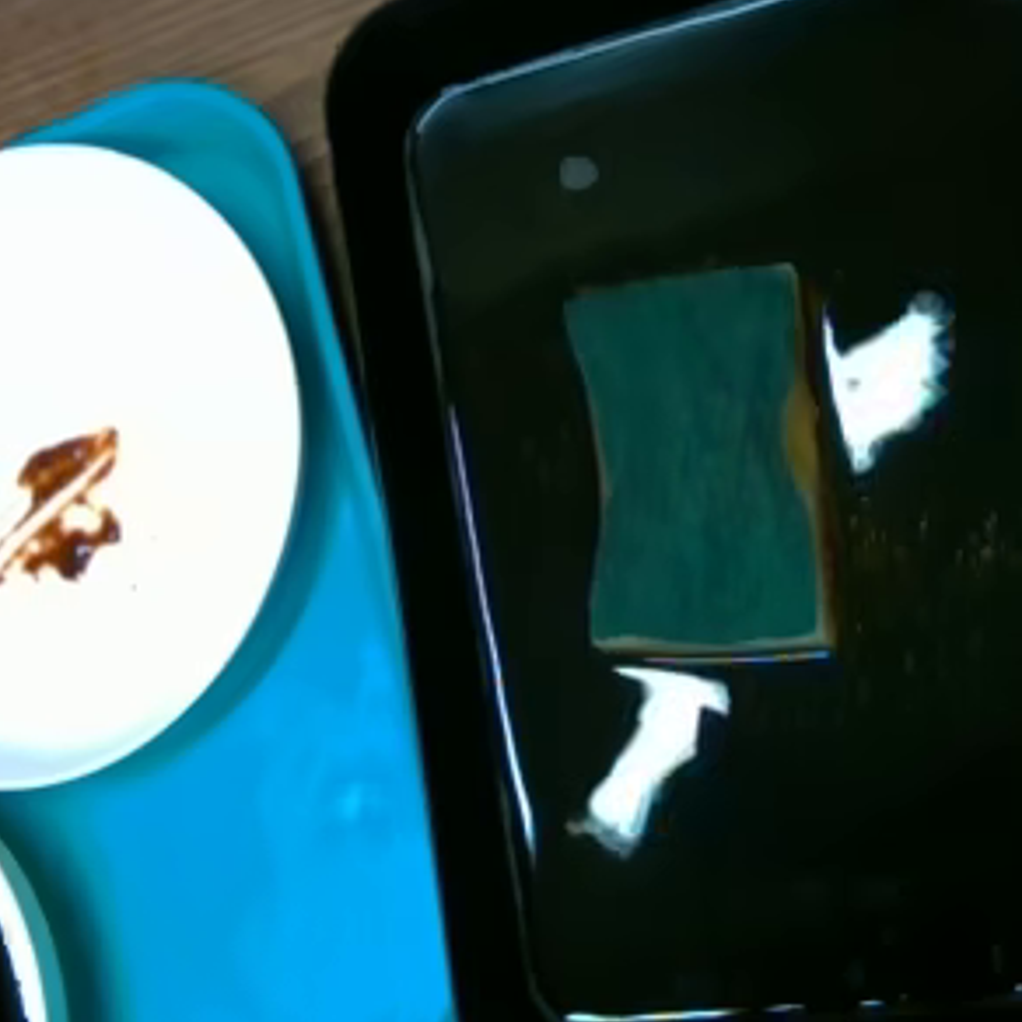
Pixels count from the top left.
The length of the sponge located at (701,463) is about 90 millimeters.
To fit around the sponge located at (701,463), the fingers should spread 46 millimeters.
The blue tray located at (253,852) sits 315 millimeters from the camera.
The distance separating the sponge located at (701,463) and the black tray located at (1020,778) is roughly 104 millimeters.
